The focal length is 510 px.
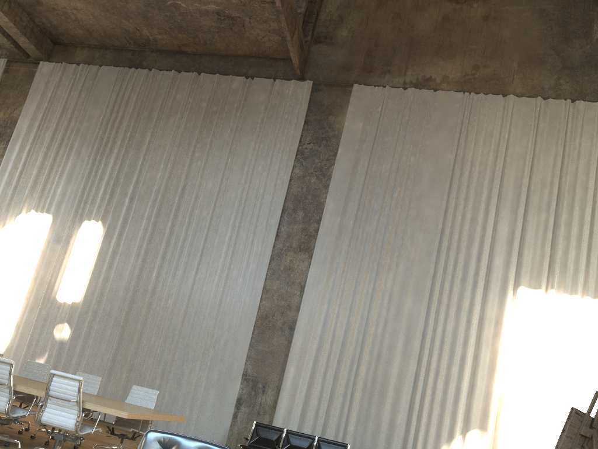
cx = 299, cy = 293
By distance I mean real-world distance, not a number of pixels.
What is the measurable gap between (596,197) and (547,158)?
49.2 inches

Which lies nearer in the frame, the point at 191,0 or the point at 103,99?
the point at 191,0

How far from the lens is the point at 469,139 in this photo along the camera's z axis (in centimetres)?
1100

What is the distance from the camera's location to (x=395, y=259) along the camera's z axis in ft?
34.9

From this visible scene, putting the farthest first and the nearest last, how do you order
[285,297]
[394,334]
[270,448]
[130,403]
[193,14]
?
[193,14] → [285,297] → [394,334] → [270,448] → [130,403]

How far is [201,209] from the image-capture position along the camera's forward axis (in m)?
11.8

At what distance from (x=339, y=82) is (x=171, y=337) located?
711 cm

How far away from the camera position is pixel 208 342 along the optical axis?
10.9m

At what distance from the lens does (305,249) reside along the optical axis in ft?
36.9

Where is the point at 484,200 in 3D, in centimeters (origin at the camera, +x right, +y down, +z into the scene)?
(385, -194, 1065)

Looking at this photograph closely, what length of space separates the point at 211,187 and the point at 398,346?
560cm

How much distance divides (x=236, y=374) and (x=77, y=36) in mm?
10106

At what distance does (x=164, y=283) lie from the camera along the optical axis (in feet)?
37.7

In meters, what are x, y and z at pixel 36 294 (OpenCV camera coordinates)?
(-6.15, 0.02, 12.03)

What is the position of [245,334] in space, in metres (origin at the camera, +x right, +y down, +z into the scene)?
(-1.13, 0.85, 10.85)

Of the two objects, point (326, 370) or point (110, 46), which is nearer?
point (326, 370)

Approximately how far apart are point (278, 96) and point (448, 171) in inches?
175

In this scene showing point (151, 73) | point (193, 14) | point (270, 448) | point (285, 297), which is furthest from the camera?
point (151, 73)

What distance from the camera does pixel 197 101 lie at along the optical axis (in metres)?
12.6

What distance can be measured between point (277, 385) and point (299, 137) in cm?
566

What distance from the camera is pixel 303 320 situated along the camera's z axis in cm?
1066

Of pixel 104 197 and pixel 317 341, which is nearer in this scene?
pixel 317 341

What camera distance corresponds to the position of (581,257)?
9.94m
